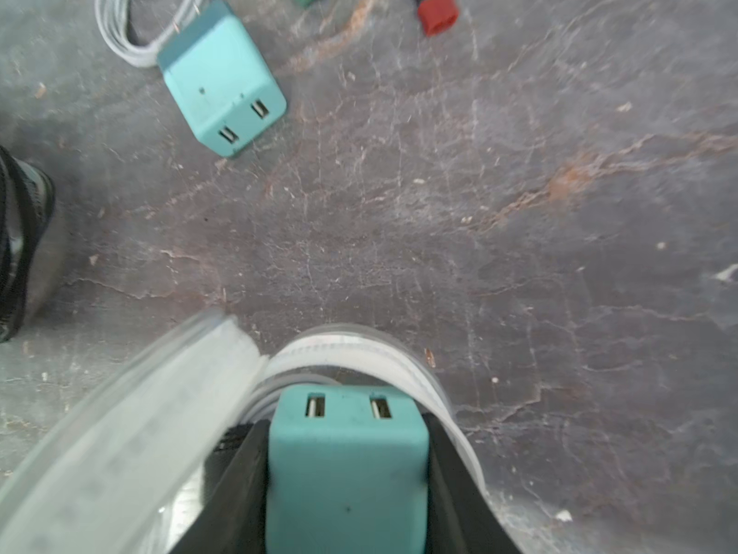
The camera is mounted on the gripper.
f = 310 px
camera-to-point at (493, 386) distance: 12.5 cm
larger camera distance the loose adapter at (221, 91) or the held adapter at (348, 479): the loose adapter
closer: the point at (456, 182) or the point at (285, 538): the point at (285, 538)
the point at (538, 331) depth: 12.4 cm
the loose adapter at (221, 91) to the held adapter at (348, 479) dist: 13.7 cm
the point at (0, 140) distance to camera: 17.3 cm
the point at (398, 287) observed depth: 13.2 cm
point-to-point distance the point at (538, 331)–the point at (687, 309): 4.7 cm
